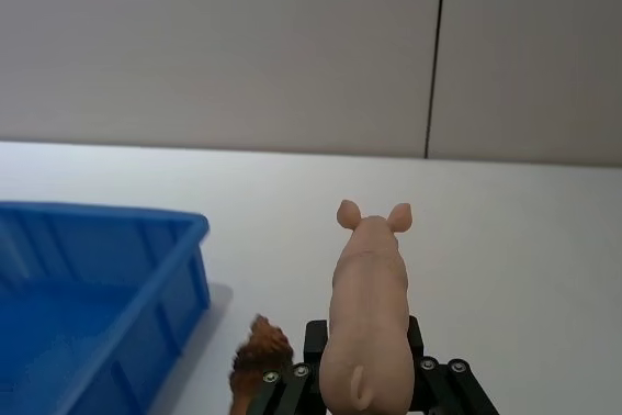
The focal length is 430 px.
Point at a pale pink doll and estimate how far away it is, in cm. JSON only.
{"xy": [368, 300], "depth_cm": 14.9}
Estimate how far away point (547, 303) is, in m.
0.343
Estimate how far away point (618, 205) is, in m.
0.470
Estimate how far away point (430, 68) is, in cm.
50.9
